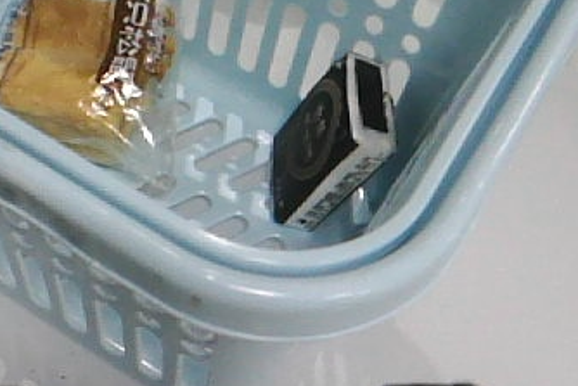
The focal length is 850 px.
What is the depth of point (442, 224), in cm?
22.1
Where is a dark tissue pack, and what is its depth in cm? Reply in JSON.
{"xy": [334, 141], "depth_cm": 37.7}
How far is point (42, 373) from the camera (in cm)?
38.6
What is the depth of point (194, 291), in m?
0.210
